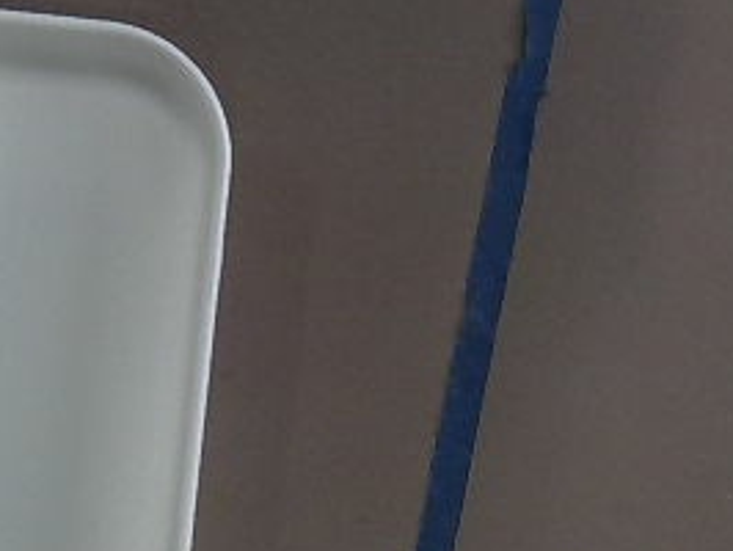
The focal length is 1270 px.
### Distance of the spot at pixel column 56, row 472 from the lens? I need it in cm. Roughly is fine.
About 32 cm from the camera.

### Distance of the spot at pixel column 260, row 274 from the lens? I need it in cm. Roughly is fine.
About 33 cm from the camera.

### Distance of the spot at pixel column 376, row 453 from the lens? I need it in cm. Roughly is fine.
About 33 cm from the camera.

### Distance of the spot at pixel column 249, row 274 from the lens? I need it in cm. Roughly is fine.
About 33 cm from the camera.

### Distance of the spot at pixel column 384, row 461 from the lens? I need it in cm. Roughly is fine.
About 33 cm from the camera.

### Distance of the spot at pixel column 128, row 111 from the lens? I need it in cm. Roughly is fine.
About 32 cm from the camera.

